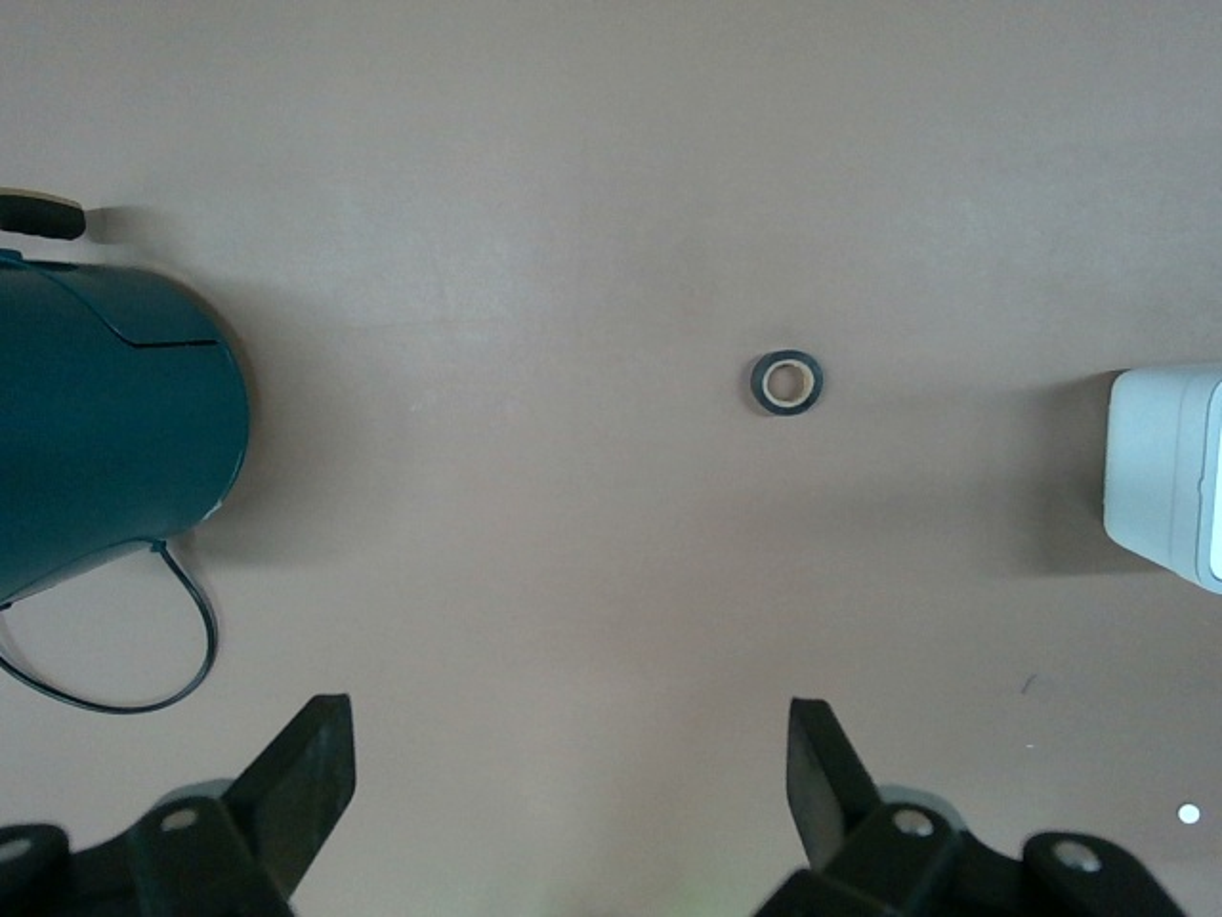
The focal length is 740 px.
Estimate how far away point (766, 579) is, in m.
0.625
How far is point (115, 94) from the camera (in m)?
0.579
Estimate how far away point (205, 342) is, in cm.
58.0
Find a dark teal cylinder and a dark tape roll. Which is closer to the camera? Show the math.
Dark teal cylinder: at (125, 411), depth ~ 47.7 cm
Dark tape roll: at (774, 362), depth ~ 58.9 cm
Depths: 47.7 < 58.9
Closer: dark teal cylinder
